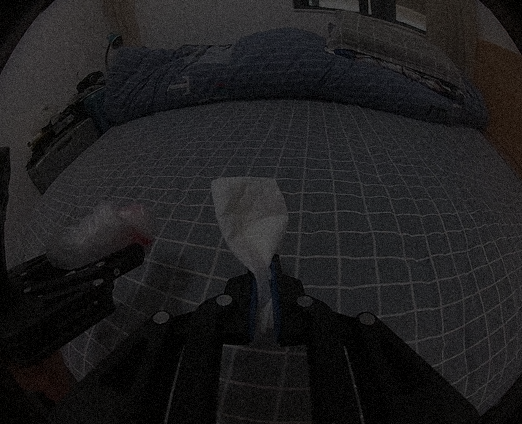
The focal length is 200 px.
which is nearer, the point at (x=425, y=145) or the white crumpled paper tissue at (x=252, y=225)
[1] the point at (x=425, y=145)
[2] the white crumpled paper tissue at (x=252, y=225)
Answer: [2] the white crumpled paper tissue at (x=252, y=225)
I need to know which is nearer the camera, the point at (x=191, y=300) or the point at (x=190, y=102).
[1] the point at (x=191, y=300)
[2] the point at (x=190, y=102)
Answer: [1] the point at (x=191, y=300)
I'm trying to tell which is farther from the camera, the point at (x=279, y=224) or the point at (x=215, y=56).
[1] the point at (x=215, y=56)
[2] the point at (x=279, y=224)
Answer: [1] the point at (x=215, y=56)
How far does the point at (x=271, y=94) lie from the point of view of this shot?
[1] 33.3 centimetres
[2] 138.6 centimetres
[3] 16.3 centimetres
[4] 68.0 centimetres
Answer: [4] 68.0 centimetres
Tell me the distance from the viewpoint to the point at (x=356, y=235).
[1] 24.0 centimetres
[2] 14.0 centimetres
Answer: [1] 24.0 centimetres
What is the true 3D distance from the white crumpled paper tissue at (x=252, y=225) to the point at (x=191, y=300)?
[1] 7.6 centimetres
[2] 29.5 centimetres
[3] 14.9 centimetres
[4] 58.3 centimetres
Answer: [3] 14.9 centimetres
